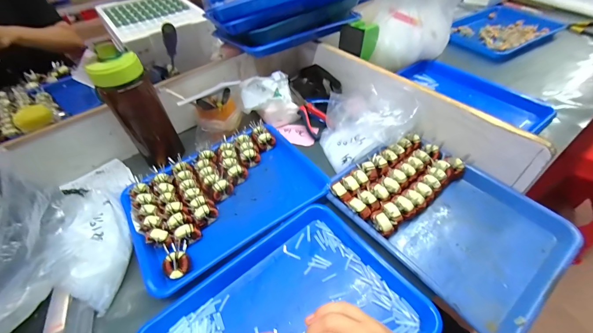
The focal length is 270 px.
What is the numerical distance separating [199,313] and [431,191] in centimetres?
40.7

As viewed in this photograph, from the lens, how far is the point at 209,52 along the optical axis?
0.798m

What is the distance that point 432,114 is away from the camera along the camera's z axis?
51.5 cm

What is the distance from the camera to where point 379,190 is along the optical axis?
465 millimetres

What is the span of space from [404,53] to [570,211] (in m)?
1.183

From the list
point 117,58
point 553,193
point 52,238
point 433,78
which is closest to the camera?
point 52,238

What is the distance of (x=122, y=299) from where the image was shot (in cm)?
41.1

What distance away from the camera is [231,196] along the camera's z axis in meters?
0.523

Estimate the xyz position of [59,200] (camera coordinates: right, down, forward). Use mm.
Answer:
(-345, 50, 396)

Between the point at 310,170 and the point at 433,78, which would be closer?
the point at 310,170

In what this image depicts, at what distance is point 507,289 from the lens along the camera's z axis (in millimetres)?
383

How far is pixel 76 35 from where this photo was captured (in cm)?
91.7

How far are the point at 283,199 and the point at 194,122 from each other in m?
0.301

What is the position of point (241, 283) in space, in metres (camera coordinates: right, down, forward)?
(-0.083, 0.177, 0.411)

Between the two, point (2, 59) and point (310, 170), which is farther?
point (2, 59)

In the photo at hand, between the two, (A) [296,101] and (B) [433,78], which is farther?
(B) [433,78]

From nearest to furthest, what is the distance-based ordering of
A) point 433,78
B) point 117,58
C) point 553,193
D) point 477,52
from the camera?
point 117,58 < point 433,78 < point 477,52 < point 553,193

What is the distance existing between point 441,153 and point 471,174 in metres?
0.063

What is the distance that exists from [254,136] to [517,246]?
19.82 inches

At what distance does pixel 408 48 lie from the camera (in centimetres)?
68.7

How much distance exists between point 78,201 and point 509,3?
1448 millimetres

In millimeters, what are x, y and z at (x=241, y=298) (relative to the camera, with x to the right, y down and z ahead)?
(-79, 191, 394)

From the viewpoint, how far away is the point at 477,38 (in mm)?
857
